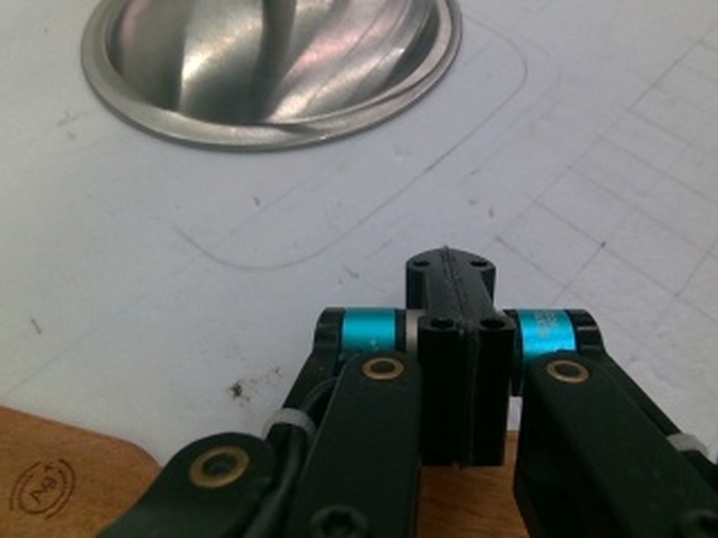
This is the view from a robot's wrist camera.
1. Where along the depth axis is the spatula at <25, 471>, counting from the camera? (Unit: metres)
0.106 m
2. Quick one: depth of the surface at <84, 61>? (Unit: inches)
7.4 in
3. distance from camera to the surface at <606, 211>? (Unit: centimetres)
14.4 cm
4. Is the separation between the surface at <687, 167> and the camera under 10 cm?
no
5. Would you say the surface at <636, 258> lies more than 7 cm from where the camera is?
yes
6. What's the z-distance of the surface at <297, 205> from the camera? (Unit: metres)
0.151 m
